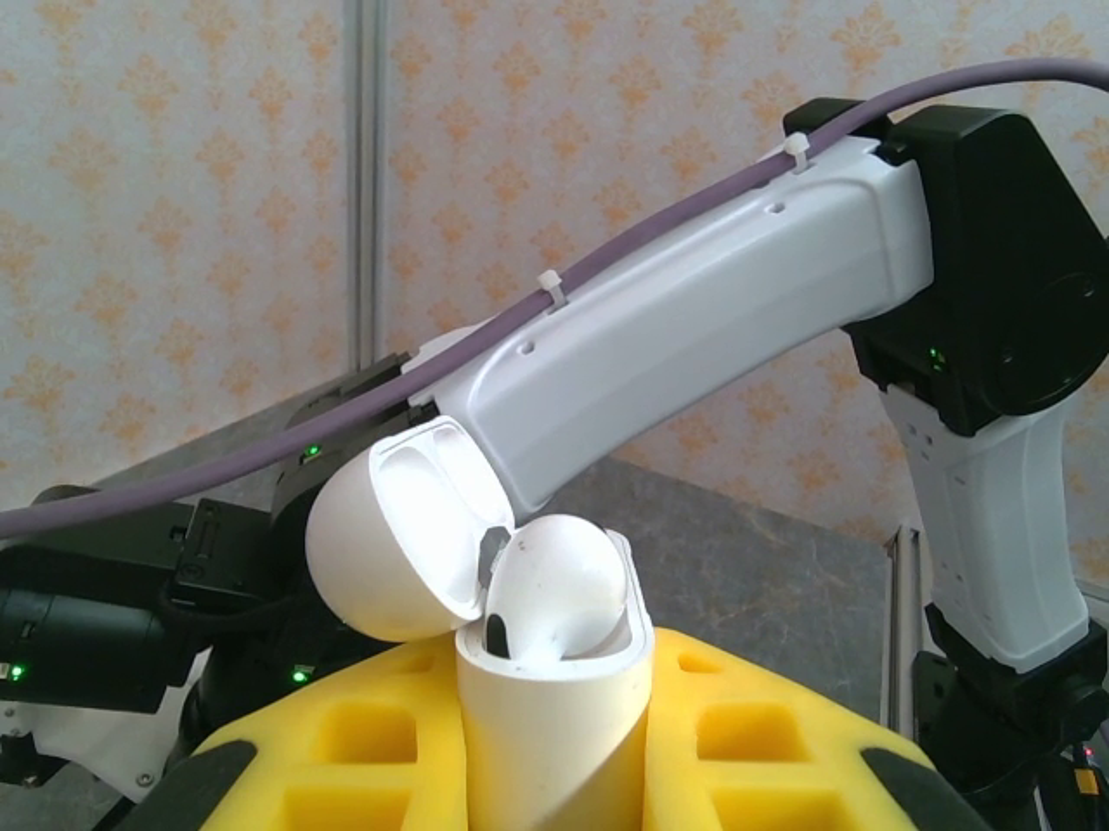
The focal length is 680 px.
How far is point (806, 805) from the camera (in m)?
0.061
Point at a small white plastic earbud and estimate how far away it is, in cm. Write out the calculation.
Location: (557, 598)
Edges: (489, 589), (626, 589)
Size in the image = 626 - 489 = 137 px
Physical size ≈ 1.6 cm
Distance = focal length × physical size / size in the image = 680 × 1.6 / 137 = 7.9 cm
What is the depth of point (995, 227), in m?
0.213
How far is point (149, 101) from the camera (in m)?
0.622
